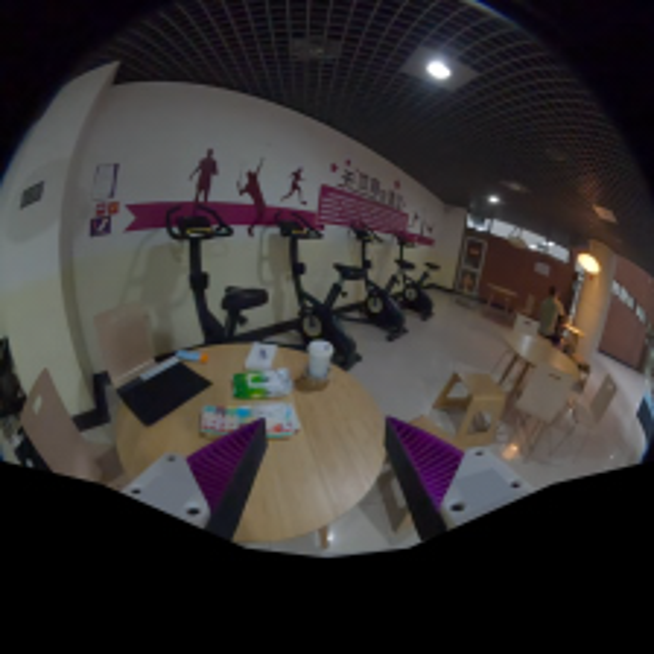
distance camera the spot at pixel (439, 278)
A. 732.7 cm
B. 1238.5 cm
A
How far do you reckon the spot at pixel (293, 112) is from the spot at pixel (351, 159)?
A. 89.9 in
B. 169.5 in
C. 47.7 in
C
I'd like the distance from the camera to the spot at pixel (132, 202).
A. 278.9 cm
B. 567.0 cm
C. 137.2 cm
C
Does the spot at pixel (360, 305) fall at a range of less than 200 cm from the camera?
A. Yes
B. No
B
